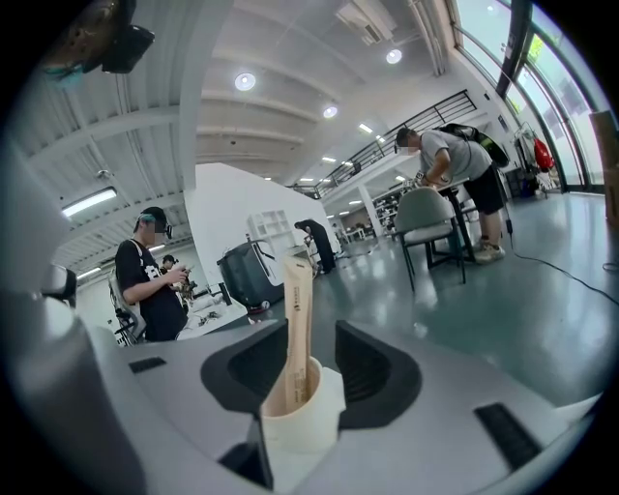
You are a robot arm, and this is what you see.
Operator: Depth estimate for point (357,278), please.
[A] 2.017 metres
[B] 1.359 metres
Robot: [A]
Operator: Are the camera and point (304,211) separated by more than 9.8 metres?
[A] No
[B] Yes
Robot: [A]
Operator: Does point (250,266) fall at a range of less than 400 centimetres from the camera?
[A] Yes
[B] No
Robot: [A]
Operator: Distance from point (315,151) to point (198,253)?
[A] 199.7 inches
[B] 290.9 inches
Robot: [B]
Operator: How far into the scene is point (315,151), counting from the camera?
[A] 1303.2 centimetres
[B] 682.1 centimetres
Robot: [B]
